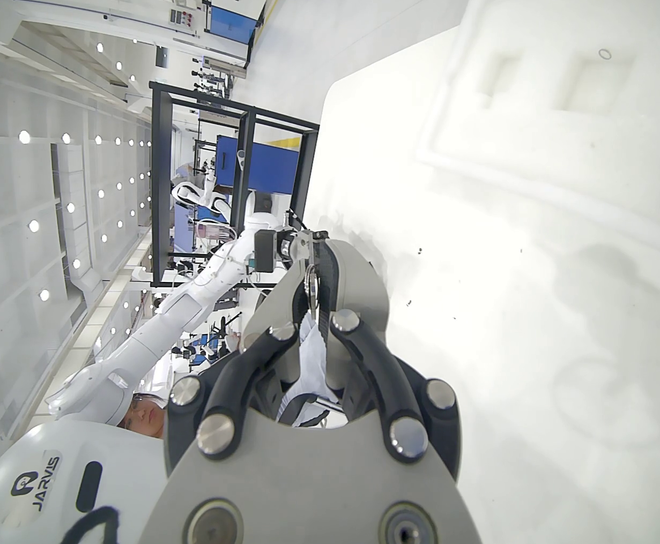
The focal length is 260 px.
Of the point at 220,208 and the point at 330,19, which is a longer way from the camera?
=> The point at 220,208 is further.
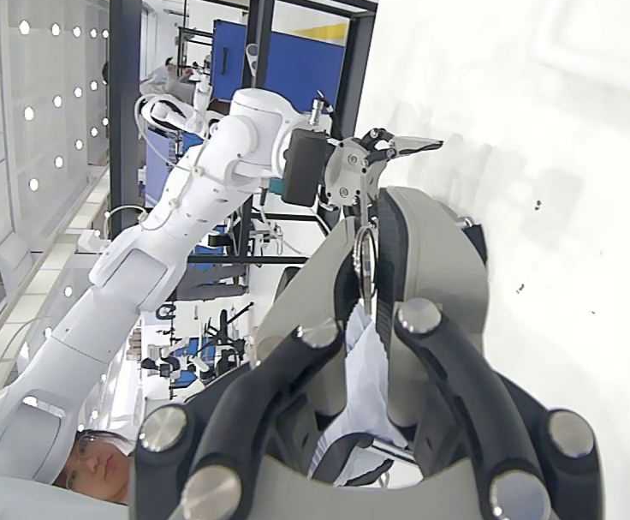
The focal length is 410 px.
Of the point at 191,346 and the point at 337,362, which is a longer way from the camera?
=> The point at 191,346 is further.
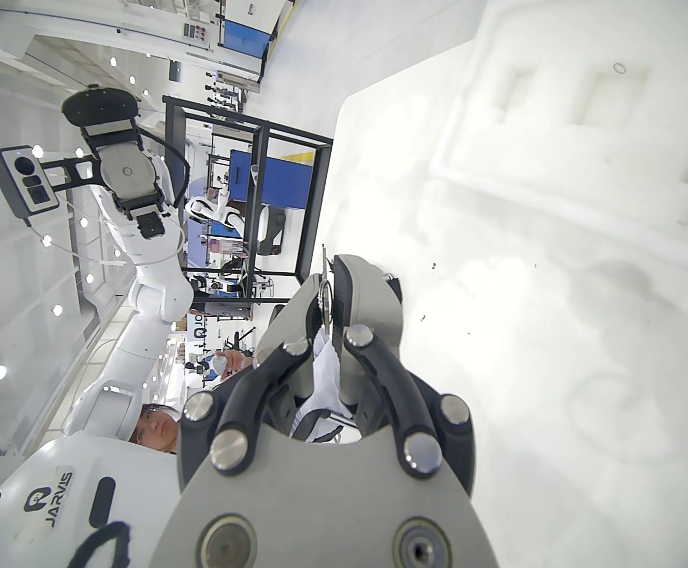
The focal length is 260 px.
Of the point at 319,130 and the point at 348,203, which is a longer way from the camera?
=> The point at 319,130 is further.
